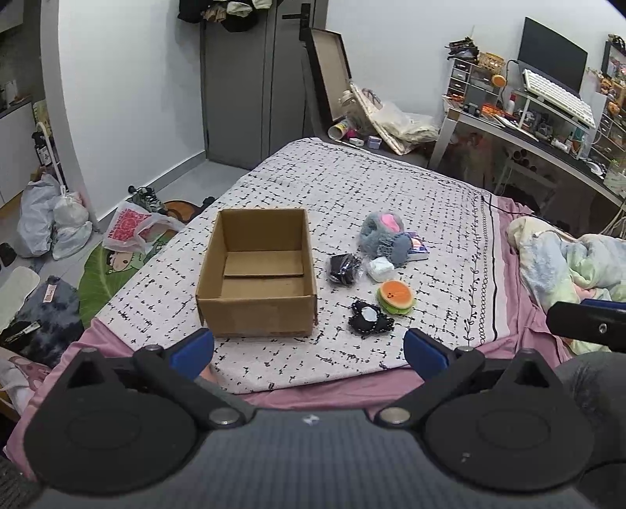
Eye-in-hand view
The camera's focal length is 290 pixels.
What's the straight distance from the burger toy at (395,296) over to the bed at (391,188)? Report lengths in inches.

16.5

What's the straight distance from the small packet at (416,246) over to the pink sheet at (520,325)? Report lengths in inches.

10.4

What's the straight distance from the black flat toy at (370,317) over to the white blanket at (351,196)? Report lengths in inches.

15.0

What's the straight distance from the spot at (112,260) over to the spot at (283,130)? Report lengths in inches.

44.7

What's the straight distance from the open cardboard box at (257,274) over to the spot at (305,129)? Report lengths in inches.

48.2

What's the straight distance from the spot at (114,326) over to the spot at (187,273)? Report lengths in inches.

6.5

